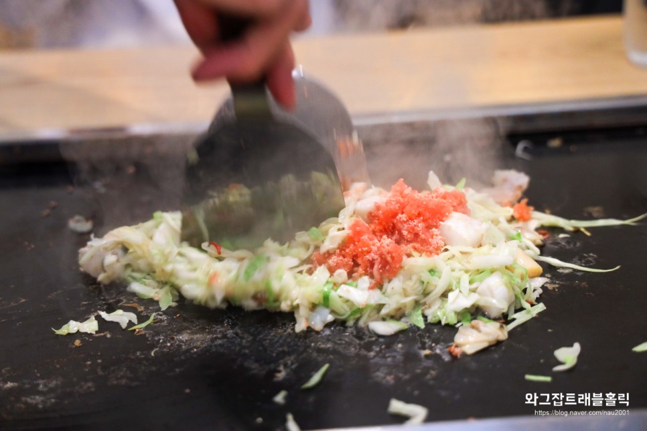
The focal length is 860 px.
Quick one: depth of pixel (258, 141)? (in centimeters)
56
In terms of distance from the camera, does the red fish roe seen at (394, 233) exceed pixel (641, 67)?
No.
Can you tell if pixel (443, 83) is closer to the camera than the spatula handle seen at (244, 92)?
No.
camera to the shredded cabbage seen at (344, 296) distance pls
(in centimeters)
53
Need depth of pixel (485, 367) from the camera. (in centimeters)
49
